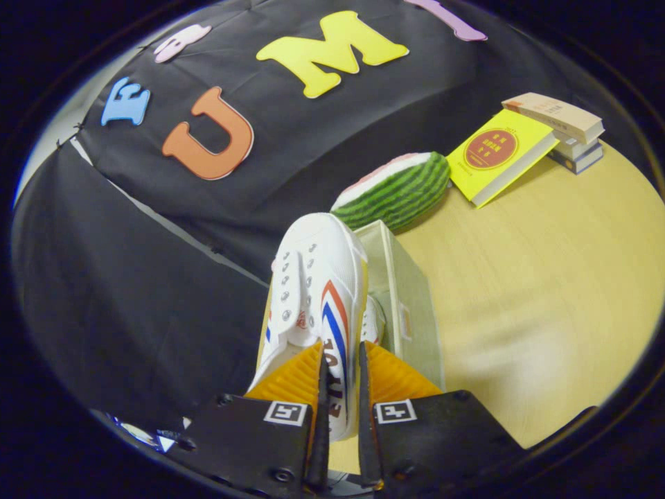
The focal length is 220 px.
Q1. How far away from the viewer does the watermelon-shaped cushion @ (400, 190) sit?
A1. Approximately 40.3 cm.

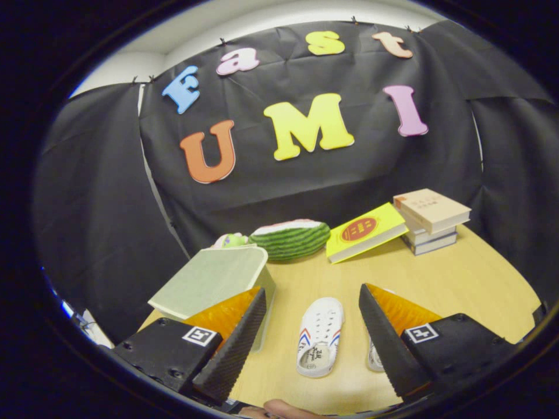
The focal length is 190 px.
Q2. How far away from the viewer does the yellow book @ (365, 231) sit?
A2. Approximately 52.1 cm.

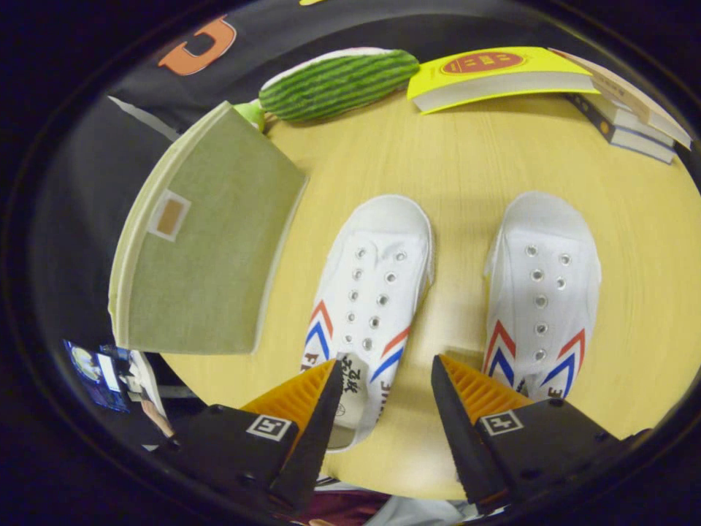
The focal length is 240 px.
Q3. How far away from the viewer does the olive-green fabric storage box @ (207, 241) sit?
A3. Approximately 19.7 cm.

